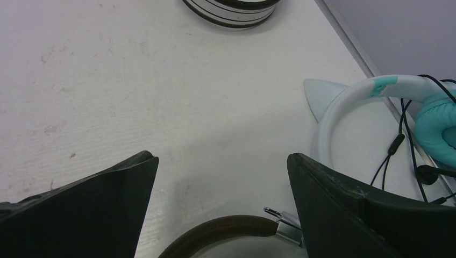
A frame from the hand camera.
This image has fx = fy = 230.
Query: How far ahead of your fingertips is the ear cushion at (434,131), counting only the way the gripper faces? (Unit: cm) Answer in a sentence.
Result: The forward distance from the fingertips along the approach axis to the ear cushion at (434,131) is 4.6 cm.
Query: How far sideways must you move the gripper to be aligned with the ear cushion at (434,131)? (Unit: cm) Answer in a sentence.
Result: For the fingers to line up with the ear cushion at (434,131), the hand should shift 18.7 cm to the right.
